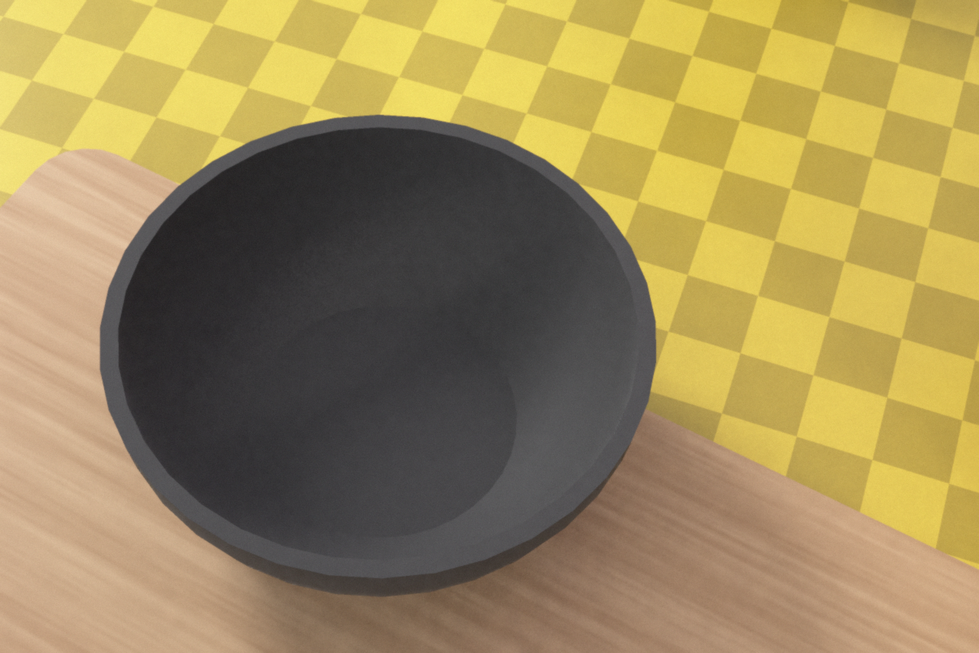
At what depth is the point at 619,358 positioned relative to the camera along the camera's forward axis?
0.927ft

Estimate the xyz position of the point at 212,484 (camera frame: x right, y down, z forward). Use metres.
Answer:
(-0.047, 0.027, 0.279)

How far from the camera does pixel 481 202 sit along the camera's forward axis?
0.30 metres

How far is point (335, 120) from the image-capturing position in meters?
0.30

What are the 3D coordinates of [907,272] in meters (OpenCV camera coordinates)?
(0.083, -0.011, 0.326)

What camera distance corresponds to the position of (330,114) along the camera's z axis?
0.34 metres

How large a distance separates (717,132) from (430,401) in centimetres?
9.2

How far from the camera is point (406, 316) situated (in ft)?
1.01

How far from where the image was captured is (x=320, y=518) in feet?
0.94

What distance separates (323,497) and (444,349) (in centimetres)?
3.8

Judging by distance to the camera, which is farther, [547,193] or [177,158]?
[177,158]

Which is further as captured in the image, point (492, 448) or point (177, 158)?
point (177, 158)

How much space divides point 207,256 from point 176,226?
1.1 centimetres

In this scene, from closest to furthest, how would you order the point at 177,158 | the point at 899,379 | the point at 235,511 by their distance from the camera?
the point at 235,511 → the point at 899,379 → the point at 177,158

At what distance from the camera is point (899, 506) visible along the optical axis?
29.6 cm

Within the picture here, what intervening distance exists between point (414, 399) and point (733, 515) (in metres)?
0.06

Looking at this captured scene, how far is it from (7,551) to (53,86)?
0.11 metres

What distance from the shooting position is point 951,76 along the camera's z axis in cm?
35.6

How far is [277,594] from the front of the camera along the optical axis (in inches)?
11.06

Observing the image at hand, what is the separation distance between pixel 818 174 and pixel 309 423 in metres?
0.12

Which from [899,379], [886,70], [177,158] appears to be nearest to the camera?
[899,379]

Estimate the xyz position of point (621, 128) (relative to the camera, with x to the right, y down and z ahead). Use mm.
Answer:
(28, -41, 344)

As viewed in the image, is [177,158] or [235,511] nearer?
[235,511]
